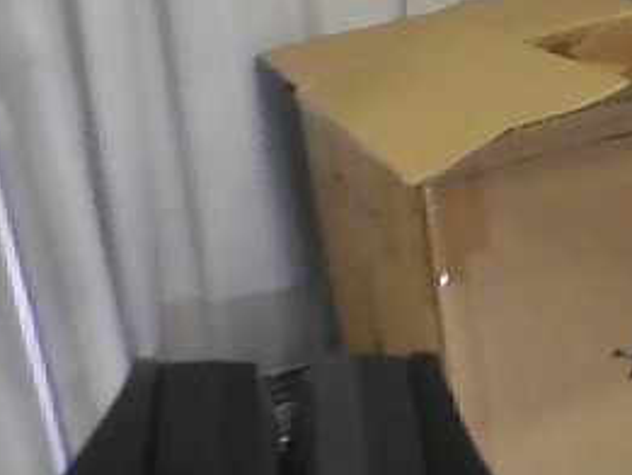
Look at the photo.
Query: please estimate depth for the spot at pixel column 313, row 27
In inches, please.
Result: 66.7 in from the camera.
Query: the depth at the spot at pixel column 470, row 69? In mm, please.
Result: Around 1297 mm.
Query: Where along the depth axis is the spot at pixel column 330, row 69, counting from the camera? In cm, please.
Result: Approximately 152.9 cm.
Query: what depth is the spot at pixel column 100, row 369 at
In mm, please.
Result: Somewhere near 1613 mm.
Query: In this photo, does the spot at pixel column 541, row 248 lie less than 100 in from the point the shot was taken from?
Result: yep
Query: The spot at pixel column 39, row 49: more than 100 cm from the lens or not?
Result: yep
